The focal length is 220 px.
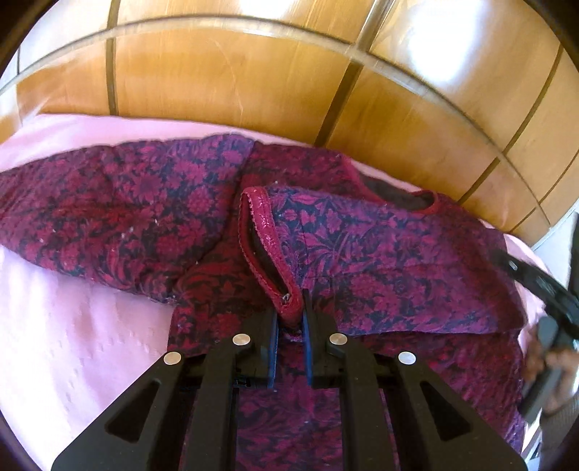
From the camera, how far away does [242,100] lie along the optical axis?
11.60 inches

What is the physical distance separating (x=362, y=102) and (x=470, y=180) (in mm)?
309

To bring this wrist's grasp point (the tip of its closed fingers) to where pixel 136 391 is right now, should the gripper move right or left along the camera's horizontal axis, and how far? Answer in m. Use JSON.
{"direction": "left", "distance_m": 0.049}

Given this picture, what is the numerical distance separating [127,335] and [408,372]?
0.498ft

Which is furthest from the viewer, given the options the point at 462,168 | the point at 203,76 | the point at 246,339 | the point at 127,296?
the point at 462,168

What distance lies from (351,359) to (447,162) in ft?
1.44

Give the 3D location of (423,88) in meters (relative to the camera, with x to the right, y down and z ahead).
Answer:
(0.203, -0.231, 0.236)

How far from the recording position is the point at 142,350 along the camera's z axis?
4.10 inches

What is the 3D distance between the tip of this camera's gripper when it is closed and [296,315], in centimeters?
3.0

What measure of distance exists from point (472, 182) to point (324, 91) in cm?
37.9

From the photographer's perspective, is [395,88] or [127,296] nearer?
[127,296]

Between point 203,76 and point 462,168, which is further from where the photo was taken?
point 462,168

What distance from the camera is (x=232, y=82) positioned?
26.5 cm

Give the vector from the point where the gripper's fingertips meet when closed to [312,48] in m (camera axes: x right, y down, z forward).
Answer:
(0.031, -0.298, 0.091)

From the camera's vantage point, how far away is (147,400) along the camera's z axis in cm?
4.6

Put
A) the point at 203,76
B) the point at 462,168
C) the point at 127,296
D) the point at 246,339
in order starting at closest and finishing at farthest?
the point at 246,339
the point at 127,296
the point at 203,76
the point at 462,168

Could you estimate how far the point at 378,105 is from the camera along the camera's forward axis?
28.3 cm

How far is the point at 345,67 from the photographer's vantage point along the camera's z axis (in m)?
0.24

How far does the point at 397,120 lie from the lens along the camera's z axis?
297 millimetres

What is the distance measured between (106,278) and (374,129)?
39.8 centimetres

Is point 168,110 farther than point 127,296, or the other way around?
point 168,110

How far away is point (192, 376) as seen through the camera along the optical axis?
0.203ft

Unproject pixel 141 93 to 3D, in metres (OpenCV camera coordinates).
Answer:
(-0.246, -0.242, 0.247)

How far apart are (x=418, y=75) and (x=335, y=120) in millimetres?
159

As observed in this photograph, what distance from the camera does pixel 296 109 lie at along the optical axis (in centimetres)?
30.9

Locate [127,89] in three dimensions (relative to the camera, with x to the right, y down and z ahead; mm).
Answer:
(-272, -251, 231)

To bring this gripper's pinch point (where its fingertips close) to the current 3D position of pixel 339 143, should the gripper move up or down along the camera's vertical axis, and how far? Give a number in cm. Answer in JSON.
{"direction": "up", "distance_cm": 20.2}
